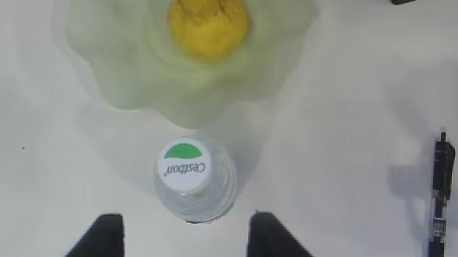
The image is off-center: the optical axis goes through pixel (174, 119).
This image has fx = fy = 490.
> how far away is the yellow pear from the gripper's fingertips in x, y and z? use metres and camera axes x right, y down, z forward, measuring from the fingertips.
0.025, -0.117, 0.293
